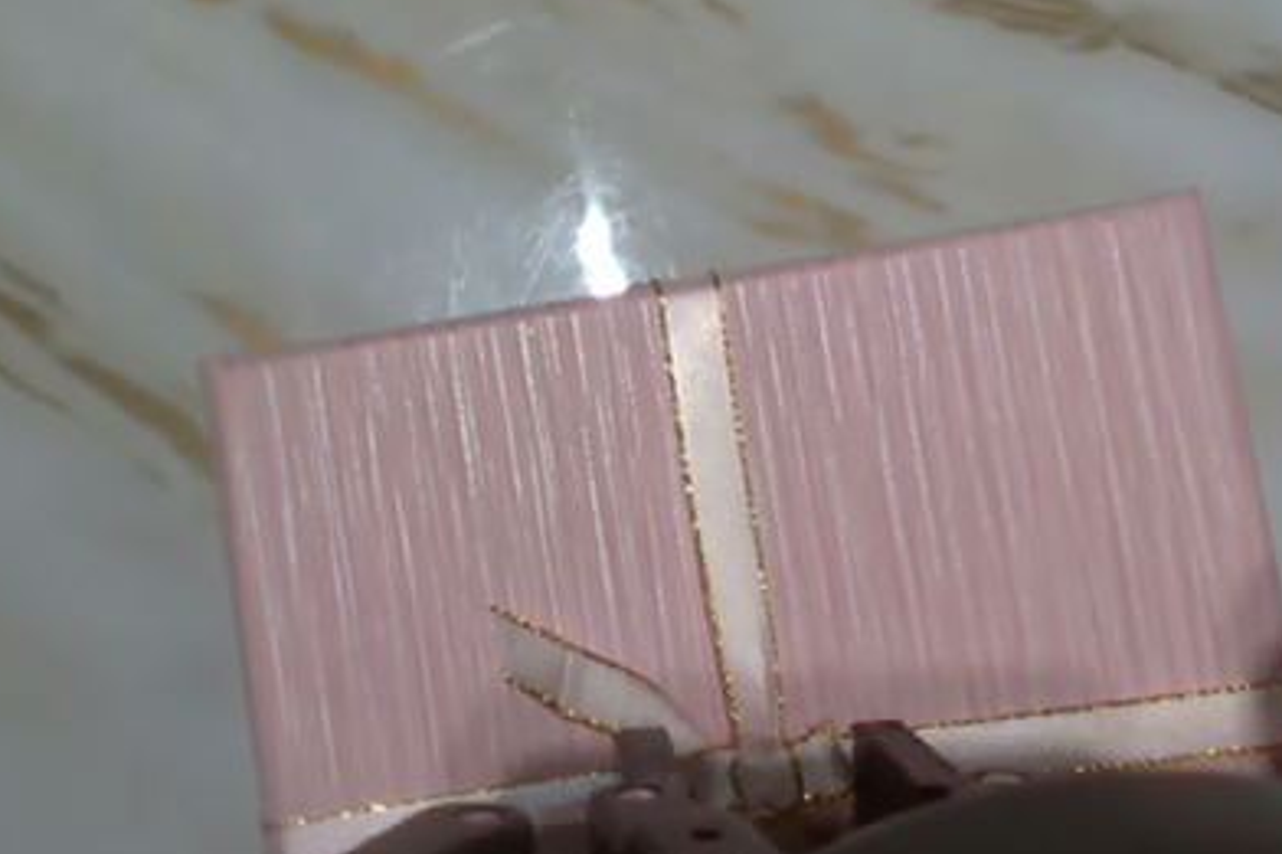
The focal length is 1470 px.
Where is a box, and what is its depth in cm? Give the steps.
Location: (492, 515)
Edge pixels: (242, 636), (1254, 483)
Span in pixels = √((1254 - 242)² + (636 - 483)²) = 1024 px
Real span ≈ 11.8 cm
Distance from the camera = focal length × real span / span in pixels = 1470 × 11.8 / 1024 = 16.9 cm
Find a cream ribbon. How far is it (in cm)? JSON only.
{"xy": [704, 453], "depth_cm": 17.3}
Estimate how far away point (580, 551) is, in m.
0.173
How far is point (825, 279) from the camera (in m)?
0.174
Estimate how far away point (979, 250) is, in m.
0.173
